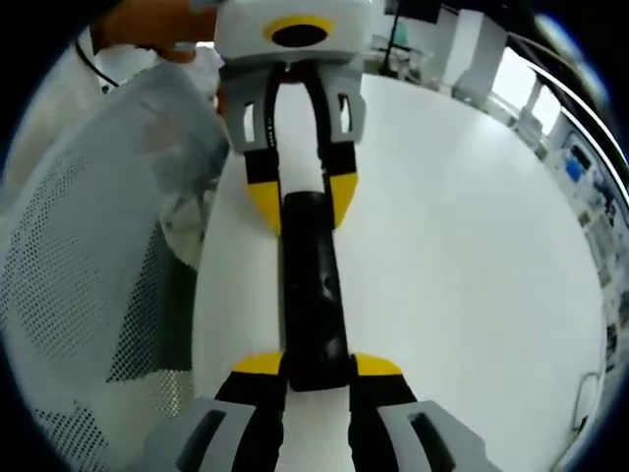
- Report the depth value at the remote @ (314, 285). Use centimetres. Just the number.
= 12.7
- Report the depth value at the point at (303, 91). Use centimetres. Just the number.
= 33.3
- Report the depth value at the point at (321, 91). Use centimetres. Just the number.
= 10.7
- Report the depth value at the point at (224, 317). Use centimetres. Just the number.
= 12.9
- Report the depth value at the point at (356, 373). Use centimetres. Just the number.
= 8.1
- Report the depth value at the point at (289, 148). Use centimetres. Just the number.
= 22.1
